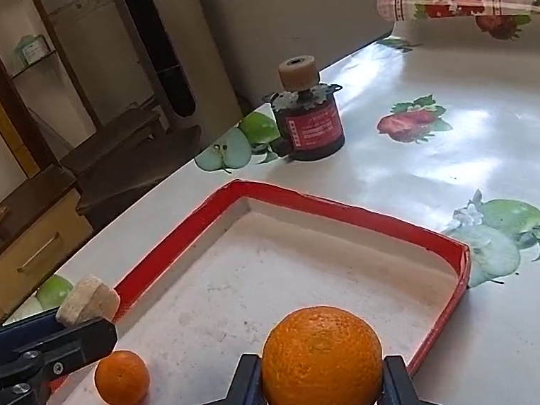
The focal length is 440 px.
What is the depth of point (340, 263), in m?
0.29
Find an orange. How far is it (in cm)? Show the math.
Position in the image: (320, 363)
Edge pixels: (261, 369), (381, 369)
Apparent size = 381 − 261 = 120 px
True size ≈ 3.0 cm
Distance = focal length × true size / apparent size = 440 × 3.0 / 120 = 11.0 cm
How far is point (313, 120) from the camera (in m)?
0.37
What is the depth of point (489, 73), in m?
0.45
